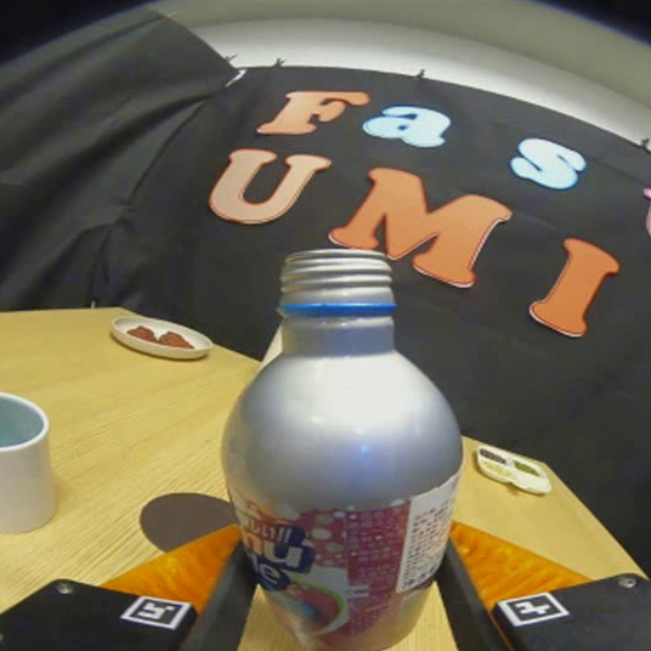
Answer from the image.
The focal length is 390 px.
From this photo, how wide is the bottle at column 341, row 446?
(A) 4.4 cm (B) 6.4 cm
B
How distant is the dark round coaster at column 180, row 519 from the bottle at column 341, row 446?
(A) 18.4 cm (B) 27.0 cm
B
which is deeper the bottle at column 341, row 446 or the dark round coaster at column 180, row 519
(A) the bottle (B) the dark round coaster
B
